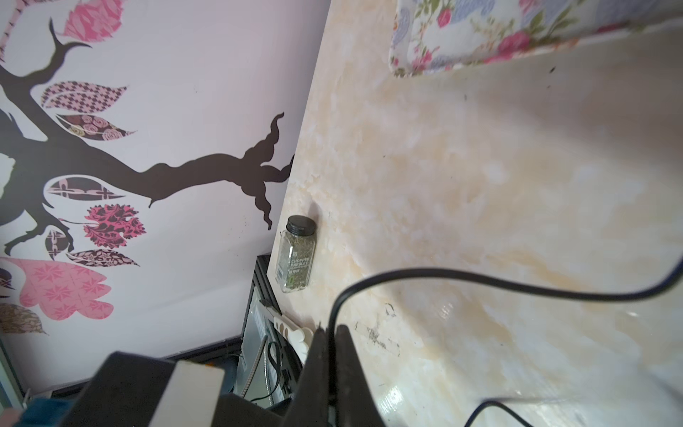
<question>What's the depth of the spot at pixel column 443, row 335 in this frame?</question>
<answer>About 20.2 centimetres</answer>
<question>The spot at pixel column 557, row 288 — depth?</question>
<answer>About 14.4 centimetres</answer>
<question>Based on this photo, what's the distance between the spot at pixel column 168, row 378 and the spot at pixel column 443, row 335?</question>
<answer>About 19.4 centimetres</answer>
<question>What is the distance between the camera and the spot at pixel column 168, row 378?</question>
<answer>About 9.6 centimetres</answer>
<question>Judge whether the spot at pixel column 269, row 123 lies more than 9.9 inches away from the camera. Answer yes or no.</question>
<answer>Yes</answer>
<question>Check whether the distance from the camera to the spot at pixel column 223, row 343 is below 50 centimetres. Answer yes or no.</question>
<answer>No</answer>
